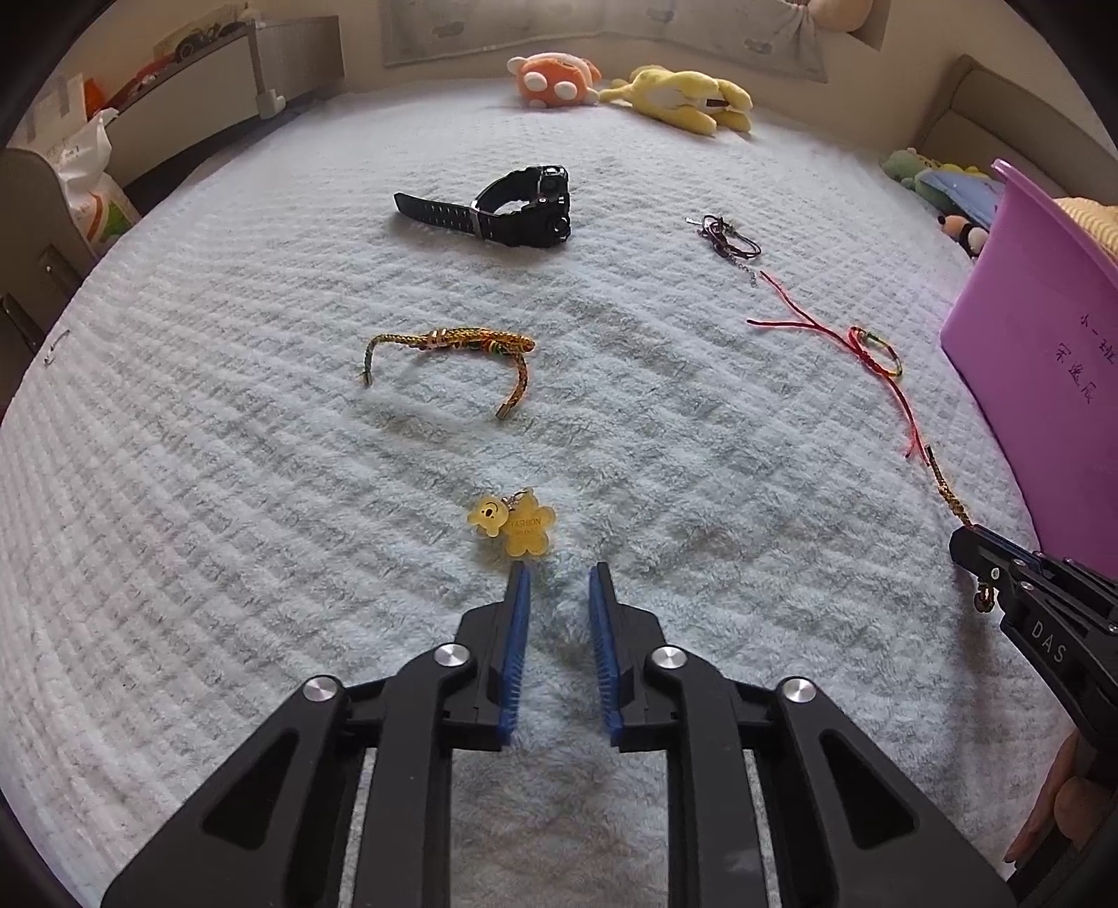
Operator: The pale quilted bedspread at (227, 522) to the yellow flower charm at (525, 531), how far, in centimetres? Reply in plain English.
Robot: The estimated distance from the yellow flower charm at (525, 531) to the pale quilted bedspread at (227, 522) is 12.6 cm.
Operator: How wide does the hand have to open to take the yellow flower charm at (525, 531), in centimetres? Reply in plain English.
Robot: Side to side, the width of the yellow flower charm at (525, 531) is about 1.6 cm.
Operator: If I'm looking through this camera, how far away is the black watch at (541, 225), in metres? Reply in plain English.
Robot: In this image, the depth of the black watch at (541, 225) is roughly 0.230 m.
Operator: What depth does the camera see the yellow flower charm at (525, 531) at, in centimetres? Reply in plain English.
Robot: In camera coordinates, the yellow flower charm at (525, 531) has a depth of 13.7 cm.
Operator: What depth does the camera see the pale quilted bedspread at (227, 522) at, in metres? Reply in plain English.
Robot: Relative to the camera, the pale quilted bedspread at (227, 522) sits at a depth of 0.137 m.
